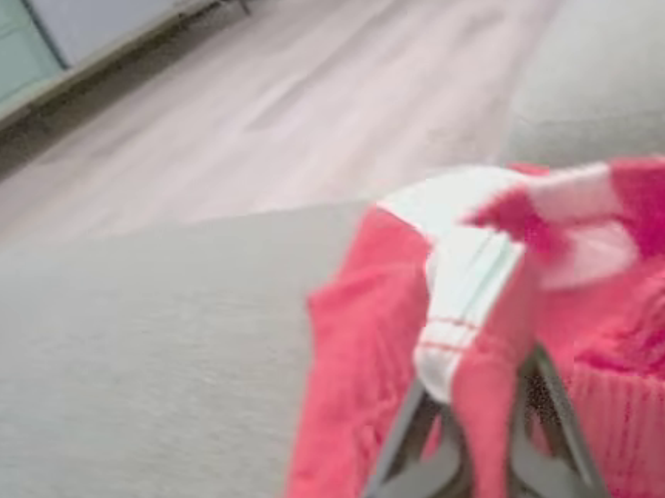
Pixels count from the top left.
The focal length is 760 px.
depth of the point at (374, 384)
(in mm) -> 198 mm.
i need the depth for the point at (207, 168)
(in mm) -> 1726 mm.
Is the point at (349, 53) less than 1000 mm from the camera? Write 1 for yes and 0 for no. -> 0
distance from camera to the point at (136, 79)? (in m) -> 2.793 m.
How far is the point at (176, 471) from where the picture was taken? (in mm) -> 244 mm.
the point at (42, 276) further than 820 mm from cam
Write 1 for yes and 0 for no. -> 0
